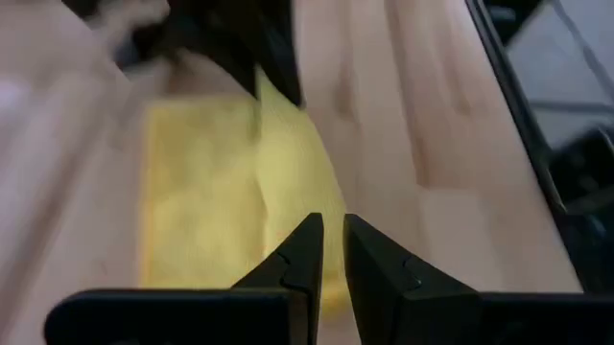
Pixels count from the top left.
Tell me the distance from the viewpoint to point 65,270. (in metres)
0.166 m
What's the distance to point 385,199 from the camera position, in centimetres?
21.1 cm
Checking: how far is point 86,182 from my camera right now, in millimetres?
192 mm
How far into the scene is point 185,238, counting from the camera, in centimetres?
18.2 cm
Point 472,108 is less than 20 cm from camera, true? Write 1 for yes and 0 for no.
0
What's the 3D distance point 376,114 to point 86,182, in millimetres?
208 mm
